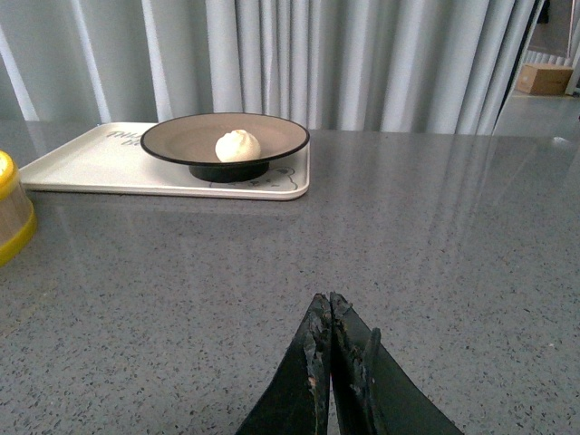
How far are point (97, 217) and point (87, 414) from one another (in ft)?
0.799

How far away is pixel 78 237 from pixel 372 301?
29.1 cm

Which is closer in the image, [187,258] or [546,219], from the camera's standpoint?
[187,258]

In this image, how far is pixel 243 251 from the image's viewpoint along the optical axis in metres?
0.344

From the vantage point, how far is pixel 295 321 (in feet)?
0.879

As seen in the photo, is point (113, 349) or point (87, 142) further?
point (87, 142)

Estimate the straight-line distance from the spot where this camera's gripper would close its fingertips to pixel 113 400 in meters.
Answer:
0.176

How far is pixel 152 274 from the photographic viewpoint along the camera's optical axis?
31.2 centimetres

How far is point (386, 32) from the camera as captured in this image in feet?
2.105

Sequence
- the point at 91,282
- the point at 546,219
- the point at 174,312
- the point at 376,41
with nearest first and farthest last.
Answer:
1. the point at 174,312
2. the point at 91,282
3. the point at 546,219
4. the point at 376,41

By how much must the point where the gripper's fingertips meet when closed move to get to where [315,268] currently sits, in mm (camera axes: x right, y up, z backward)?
(15, -19, -224)

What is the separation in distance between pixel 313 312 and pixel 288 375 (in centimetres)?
2.3

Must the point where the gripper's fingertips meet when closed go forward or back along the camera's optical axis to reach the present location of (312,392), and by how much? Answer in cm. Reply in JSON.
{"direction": "back", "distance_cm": 3.7}

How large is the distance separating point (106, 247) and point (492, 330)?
342mm

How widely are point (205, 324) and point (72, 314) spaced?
0.335 feet

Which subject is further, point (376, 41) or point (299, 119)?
point (299, 119)

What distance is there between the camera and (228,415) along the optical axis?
203 millimetres

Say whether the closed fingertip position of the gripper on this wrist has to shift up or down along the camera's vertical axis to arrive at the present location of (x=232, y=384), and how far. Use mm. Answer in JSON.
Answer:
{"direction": "down", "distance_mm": 77}

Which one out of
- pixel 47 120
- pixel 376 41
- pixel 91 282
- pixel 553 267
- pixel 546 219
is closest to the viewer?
pixel 91 282

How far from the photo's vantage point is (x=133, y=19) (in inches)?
25.06

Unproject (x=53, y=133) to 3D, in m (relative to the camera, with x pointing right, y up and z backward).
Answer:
(-0.439, 0.163, -0.661)

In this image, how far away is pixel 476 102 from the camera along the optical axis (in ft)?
2.241

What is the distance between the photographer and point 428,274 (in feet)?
1.052

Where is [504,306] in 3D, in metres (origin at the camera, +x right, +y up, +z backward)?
(0.172, -0.068, -0.287)

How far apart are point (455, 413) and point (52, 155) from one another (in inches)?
23.15

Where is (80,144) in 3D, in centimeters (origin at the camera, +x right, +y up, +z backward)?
(-34.3, 12.6, -58.3)

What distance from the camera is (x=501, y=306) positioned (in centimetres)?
28.7
